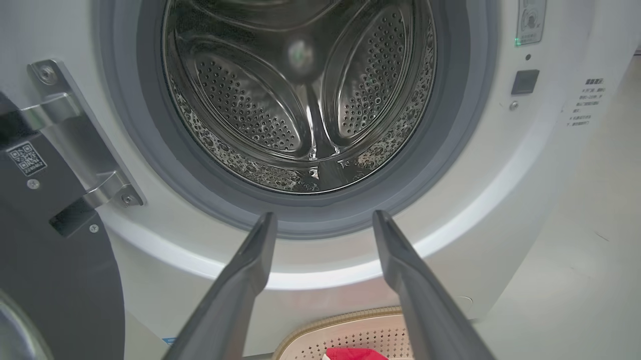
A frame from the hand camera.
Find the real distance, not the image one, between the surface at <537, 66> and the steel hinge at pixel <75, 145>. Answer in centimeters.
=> about 37.2 cm
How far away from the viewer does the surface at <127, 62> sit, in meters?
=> about 0.166 m
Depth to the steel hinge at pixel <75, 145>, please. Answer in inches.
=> about 7.2 in
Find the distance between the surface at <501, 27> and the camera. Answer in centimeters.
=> about 17.7 cm
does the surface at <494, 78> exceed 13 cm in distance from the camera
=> yes
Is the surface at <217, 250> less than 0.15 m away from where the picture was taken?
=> no
